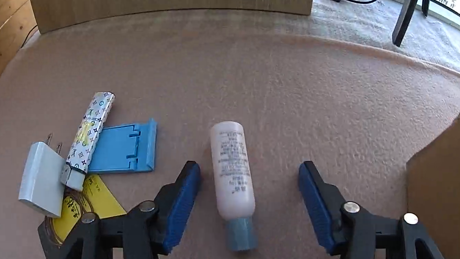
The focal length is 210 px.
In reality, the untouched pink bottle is two centimetres wide.
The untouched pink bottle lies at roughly eleven centimetres from the camera.
